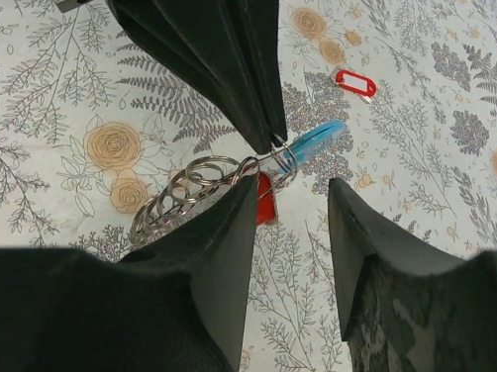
the red-tagged key at pixel 350,80 left/right of gripper = right
camera-to-red-tagged key at pixel 350,80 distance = 410 millimeters
